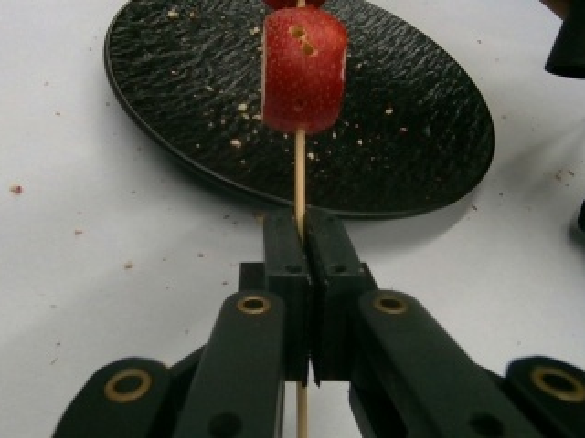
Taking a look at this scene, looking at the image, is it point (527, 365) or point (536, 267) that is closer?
point (527, 365)

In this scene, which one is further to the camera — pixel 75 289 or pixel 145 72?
pixel 145 72

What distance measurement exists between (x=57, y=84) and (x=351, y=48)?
0.178 meters

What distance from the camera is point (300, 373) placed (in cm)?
8.0

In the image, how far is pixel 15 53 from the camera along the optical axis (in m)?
0.194

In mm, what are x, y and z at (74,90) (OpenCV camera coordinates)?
(-109, -65, 189)

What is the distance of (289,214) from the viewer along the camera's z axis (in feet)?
0.349

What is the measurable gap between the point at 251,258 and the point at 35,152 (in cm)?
10.3

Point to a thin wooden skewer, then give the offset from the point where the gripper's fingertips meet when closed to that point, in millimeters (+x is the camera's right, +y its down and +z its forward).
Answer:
(300, 172), offset (2, -20, -10)

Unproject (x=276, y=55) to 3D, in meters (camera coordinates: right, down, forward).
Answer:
(-0.004, -0.038, 0.093)

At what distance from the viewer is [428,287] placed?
0.173 m

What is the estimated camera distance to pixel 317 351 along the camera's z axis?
0.267ft

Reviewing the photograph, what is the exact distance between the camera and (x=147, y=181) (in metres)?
0.167

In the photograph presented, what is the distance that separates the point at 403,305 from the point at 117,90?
14.8 cm

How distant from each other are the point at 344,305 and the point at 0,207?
138 mm

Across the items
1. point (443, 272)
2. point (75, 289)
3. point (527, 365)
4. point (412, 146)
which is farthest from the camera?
point (412, 146)

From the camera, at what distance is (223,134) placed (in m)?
0.178

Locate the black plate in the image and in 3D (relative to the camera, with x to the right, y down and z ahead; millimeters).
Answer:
(172, 101), at (-56, -55, 180)

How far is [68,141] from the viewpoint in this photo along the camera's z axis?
0.169m
